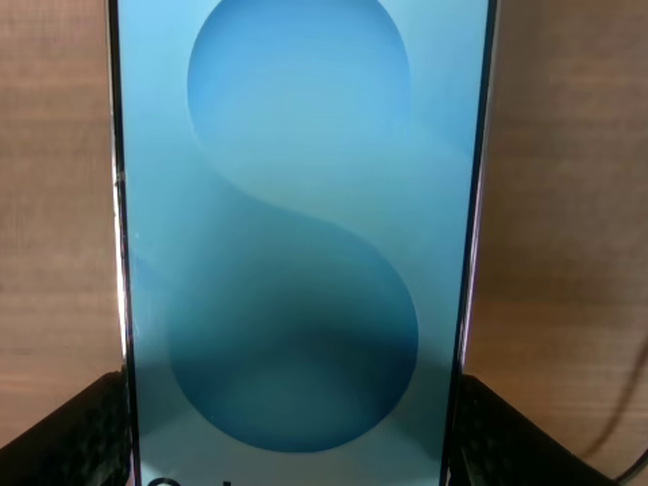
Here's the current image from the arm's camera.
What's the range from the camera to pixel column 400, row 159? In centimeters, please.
7.6 cm.
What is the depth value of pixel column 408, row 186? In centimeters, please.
7.7 cm.
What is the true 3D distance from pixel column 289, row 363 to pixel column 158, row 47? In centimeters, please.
6.0 cm.
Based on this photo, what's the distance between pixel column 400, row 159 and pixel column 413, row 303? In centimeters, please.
2.6 cm.
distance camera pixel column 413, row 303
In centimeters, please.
8.2 cm.
